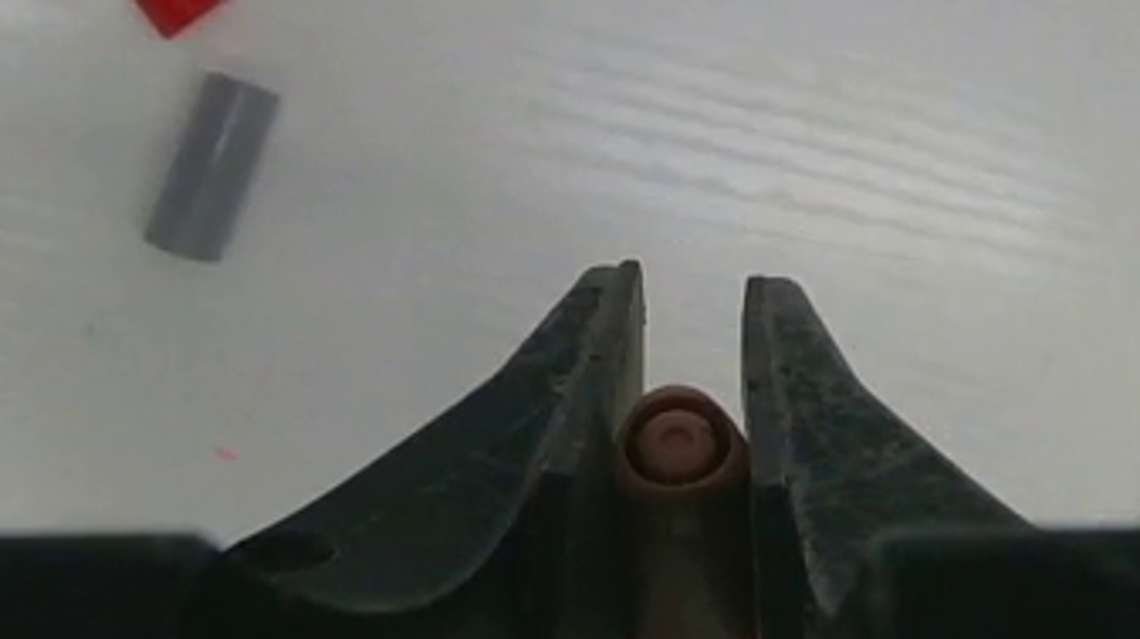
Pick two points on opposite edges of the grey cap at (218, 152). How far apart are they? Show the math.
Real size ≈ 3.0 cm
Endpoints: (180, 254), (245, 83)
Apparent size = √((245 - 180)² + (254 - 83)²) = 183 px
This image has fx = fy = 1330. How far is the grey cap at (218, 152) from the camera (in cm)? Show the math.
Depth = focal length · real size / apparent size = 1330 · 3.0 / 183 = 21.8 cm
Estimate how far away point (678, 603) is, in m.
0.12
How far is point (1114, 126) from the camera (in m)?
0.29
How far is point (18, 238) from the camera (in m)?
0.21
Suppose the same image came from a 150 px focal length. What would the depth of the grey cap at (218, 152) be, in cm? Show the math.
Depth = focal length · real size / apparent size = 150 · 3.0 / 183 = 2.5 cm
